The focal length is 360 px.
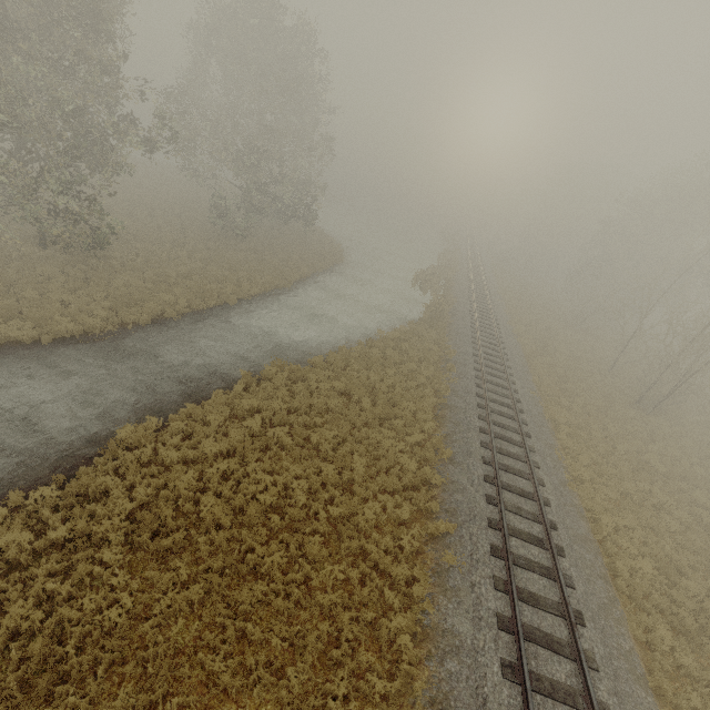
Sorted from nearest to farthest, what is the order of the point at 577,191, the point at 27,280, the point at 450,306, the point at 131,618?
the point at 131,618 → the point at 27,280 → the point at 450,306 → the point at 577,191

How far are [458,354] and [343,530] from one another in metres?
15.1

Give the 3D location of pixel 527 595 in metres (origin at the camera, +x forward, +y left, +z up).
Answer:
(9.70, -4.72, -6.56)

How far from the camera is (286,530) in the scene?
1023 centimetres

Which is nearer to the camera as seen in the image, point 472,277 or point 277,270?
point 277,270

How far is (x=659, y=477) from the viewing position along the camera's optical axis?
56.4 feet

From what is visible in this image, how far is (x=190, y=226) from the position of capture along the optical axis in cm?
3116

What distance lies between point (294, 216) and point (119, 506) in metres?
28.7

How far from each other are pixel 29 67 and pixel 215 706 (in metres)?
22.0

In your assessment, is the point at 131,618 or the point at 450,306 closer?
the point at 131,618

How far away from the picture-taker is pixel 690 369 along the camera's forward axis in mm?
21828

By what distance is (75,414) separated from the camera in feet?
38.9

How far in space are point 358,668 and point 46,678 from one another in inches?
230

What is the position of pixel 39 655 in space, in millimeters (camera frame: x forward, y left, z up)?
(6727, 5980, -5686)

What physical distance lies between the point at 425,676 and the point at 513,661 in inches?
84.1

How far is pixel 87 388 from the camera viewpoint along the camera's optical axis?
12.9 m

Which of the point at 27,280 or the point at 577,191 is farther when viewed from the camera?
the point at 577,191

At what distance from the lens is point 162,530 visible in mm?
9188

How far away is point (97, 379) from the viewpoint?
13.4 metres

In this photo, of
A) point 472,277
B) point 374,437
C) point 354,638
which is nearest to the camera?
point 354,638
